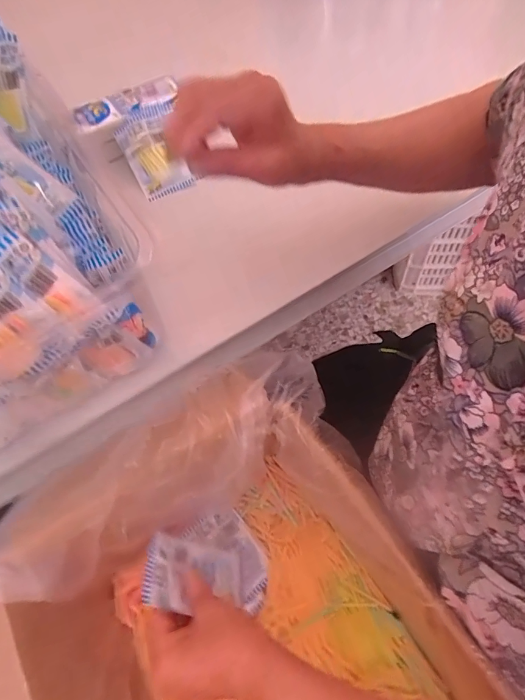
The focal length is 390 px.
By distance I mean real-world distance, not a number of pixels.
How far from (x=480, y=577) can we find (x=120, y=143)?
60.9 cm

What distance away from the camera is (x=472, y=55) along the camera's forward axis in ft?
4.197

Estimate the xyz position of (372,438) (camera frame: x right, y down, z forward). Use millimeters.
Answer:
(140, 115, 463)

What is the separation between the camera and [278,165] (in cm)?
33.0

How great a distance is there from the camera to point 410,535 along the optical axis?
284 millimetres

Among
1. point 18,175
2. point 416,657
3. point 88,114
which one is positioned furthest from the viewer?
point 88,114

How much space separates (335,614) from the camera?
388 mm

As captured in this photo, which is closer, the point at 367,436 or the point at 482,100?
the point at 482,100

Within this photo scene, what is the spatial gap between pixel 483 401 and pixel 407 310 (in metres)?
0.998

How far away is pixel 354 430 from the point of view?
470 mm

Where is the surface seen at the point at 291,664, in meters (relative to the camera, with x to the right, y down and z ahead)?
(0.022, 0.223, 0.251)

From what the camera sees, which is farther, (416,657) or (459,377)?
(416,657)

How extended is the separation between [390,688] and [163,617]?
9.57 inches

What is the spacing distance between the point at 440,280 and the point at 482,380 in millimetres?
1008

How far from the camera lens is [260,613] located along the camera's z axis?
1.310 ft

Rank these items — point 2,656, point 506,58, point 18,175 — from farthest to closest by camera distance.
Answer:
point 506,58, point 18,175, point 2,656

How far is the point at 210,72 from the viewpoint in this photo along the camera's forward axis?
4.957 feet

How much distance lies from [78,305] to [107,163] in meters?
0.338

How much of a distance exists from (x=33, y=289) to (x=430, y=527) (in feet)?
1.039

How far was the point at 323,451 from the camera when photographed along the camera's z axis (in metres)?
0.312

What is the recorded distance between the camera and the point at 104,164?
0.530 meters

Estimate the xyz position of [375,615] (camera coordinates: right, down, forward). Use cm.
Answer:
(12.3, 28.7, 38.2)

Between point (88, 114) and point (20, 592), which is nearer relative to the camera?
point (20, 592)
